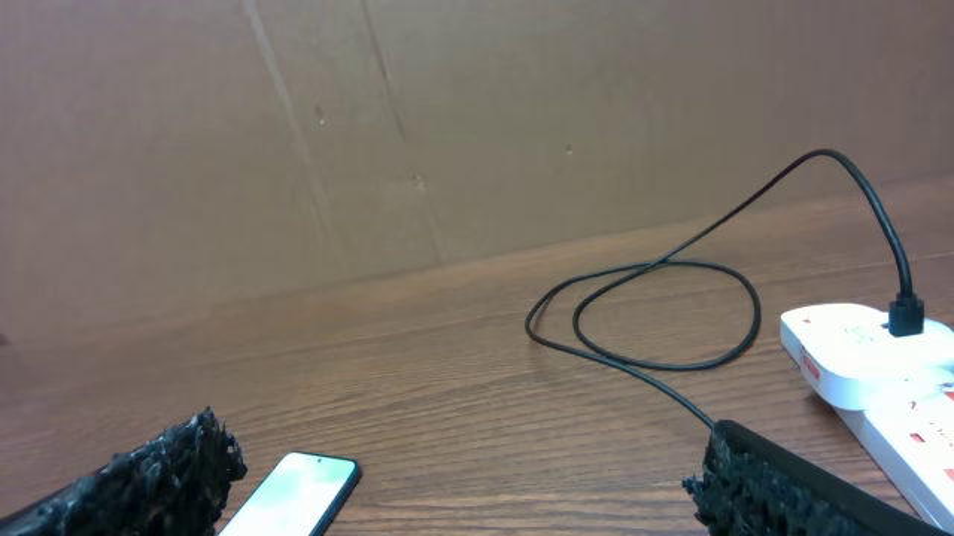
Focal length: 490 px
gripper-frame up/down to the phone:
0.222 metres down
the phone sideways distance from gripper:
0.127 metres to the left
range to the phone:
0.337 metres
